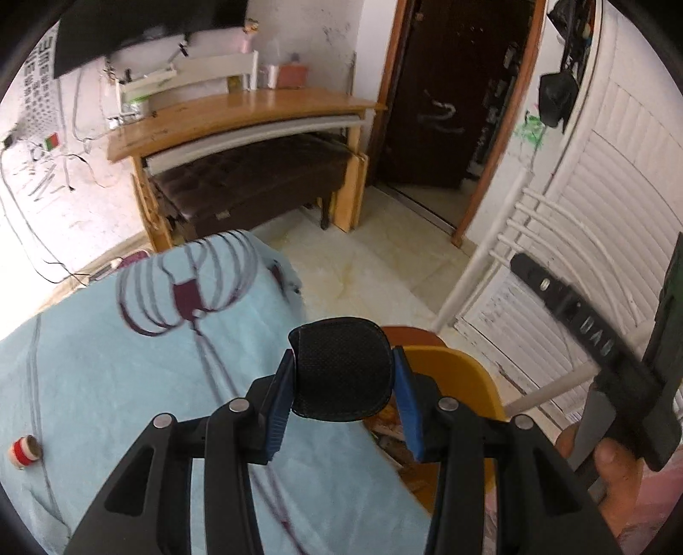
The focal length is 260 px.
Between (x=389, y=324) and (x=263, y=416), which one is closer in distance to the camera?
(x=263, y=416)

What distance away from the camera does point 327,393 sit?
107 mm

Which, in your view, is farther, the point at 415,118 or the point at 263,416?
the point at 415,118

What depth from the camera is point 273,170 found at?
914 millimetres

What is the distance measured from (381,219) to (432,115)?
0.90 meters

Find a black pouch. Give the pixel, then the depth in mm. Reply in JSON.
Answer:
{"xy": [342, 372], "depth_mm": 109}

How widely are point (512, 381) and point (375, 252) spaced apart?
0.97 m

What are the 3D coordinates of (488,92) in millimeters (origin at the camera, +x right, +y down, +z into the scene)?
(1132, -1537, 1355)

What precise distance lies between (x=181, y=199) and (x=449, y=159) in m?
1.91

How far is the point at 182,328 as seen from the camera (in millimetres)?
171

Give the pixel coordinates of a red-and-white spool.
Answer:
(24, 454)

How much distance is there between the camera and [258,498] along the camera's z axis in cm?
10.9

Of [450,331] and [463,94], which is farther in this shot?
[463,94]

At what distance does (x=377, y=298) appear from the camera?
1.21 meters

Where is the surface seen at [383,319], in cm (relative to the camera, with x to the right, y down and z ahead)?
(17.7, 12.3, 113.4)

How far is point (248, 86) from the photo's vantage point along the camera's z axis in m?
1.04

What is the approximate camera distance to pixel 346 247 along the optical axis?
1402mm

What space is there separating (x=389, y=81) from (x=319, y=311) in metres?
1.50

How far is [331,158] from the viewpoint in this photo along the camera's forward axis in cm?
108.2
